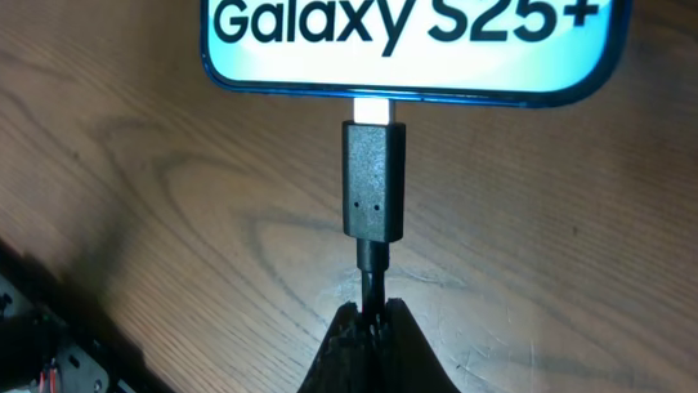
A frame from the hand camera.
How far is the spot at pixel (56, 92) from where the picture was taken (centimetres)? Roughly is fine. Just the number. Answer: 46
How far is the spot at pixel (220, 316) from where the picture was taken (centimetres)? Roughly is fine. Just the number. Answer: 35
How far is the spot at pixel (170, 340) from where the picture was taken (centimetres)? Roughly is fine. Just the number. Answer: 37
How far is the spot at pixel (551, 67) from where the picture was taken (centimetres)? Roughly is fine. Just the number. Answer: 6
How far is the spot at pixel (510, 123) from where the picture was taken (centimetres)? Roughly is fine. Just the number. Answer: 27
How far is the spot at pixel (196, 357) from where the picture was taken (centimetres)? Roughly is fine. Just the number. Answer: 36
